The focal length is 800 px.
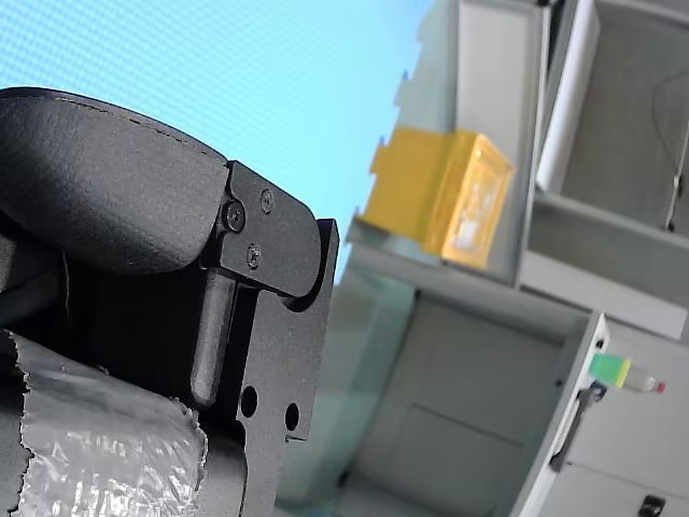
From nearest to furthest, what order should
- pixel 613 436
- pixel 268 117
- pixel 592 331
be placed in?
pixel 268 117, pixel 592 331, pixel 613 436

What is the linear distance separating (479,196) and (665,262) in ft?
2.57

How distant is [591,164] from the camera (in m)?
2.00

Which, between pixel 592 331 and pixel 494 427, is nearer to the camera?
pixel 592 331

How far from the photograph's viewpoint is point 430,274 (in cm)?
141.2

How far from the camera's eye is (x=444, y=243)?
137.2 centimetres

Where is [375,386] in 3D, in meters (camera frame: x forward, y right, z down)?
(1.921, 0.169, 0.410)

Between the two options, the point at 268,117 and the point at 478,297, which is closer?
the point at 268,117

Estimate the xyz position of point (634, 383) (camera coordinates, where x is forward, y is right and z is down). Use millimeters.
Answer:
(1375, 641, 321)

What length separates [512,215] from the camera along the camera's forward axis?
5.911 ft

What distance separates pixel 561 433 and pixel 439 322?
65.3cm

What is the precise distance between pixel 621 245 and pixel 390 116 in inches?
65.74

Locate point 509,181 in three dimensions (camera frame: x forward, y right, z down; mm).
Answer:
(1760, 463, -91)

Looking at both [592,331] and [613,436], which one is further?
[613,436]

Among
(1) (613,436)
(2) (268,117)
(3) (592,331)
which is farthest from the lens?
(1) (613,436)

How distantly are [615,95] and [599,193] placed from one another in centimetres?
27.9

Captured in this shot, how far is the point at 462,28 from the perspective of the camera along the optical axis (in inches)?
63.33

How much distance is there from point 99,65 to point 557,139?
68.10 inches

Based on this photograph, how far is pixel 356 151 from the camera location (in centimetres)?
48.1

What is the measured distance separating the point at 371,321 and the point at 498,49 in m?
0.68

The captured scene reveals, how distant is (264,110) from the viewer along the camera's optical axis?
38.7 centimetres

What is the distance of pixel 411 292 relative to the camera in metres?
1.92

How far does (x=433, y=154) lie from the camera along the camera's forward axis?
1403 mm
